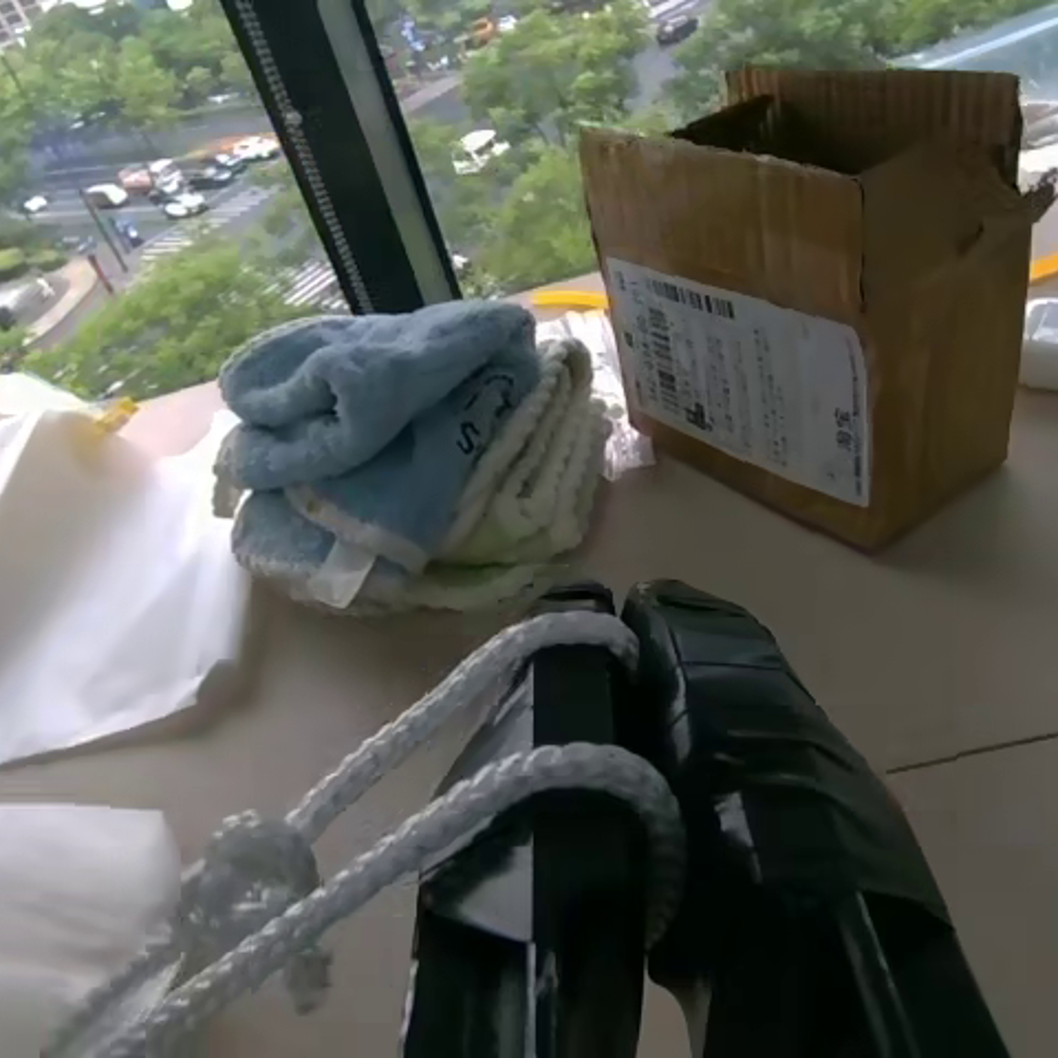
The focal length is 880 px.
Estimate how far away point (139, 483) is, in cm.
44.0
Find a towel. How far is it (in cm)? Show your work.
Pixel: (325, 391)
Endpoints: (239, 416), (531, 349)
Size in pixels = √((531 − 239)² + (416 − 349)²) = 300 px
Actual size ≈ 11.9 cm
Distance = focal length × actual size ÷ size in pixels = 880 × 11.9 ÷ 300 = 34.9 cm
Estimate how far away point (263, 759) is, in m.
0.31
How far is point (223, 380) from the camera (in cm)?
35.6
